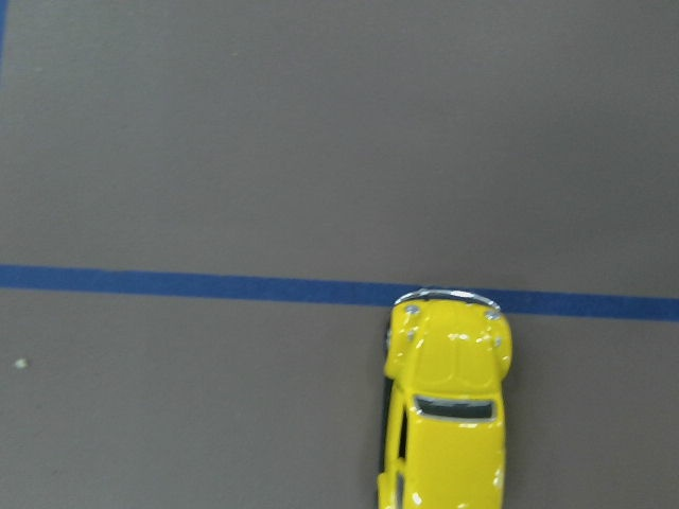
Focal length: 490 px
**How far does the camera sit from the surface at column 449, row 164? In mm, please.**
About 216 millimetres.

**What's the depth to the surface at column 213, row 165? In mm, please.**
About 214 millimetres.

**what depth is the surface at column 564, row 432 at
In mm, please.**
About 211 millimetres.

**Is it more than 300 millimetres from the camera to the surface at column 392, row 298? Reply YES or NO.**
NO.

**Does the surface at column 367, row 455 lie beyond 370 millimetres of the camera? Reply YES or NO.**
NO.

